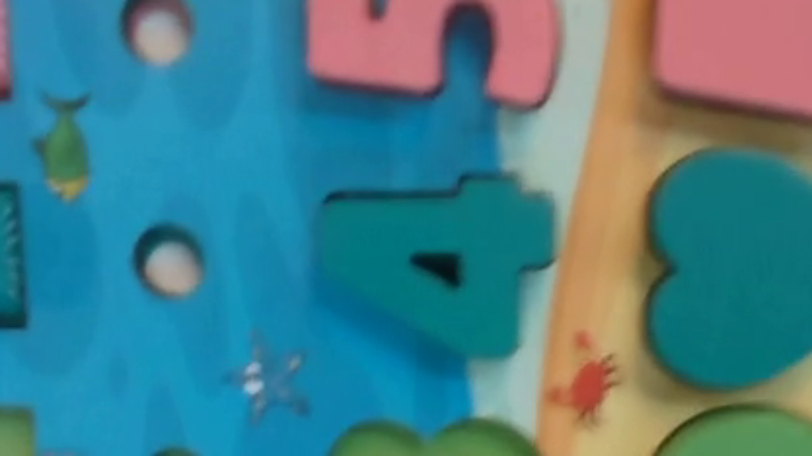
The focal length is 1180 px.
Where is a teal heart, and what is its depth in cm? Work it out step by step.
Location: (772, 269)
Opposite edges: (666, 173), (803, 356)
Apparent size = √((803 - 666)² + (356 - 173)²) = 229 px
True size ≈ 3.5 cm
Distance from the camera = focal length × true size / apparent size = 1180 × 3.5 / 229 = 18.0 cm
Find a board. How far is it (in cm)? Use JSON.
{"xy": [291, 303], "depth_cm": 20.4}
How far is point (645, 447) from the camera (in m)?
0.20
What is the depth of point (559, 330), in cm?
19.6
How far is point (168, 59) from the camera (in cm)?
20.3
